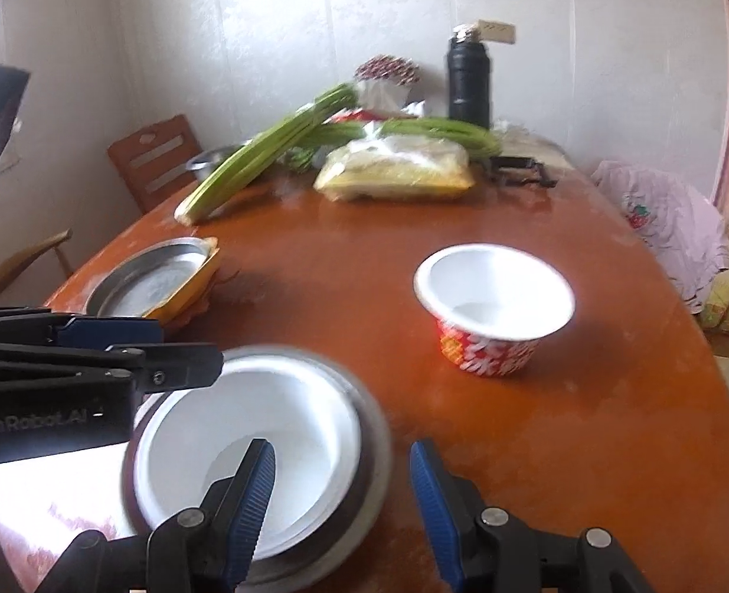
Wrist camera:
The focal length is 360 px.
- The spot at 75,290 is how far from the camera?
1) 7 in 2) 16 in
- 2
- is the spot at 249,51 behind the spot at 502,287 depth-wise
1) No 2) Yes
- 2
- Depth to the spot at 124,98, please.
1) 44 in 2) 66 in
- 1
- Which is nearer to us in this shot, the spot at 636,205 or the spot at 375,408?
1) the spot at 375,408 2) the spot at 636,205
- 1
- Estimate how far from the lens the spot at 138,310 is.
1) 3 in 2) 6 in 3) 12 in 4) 2 in
- 3
- How far is the spot at 75,290 away from the spot at 249,51?
1) 79 in 2) 23 in 3) 43 in
- 3
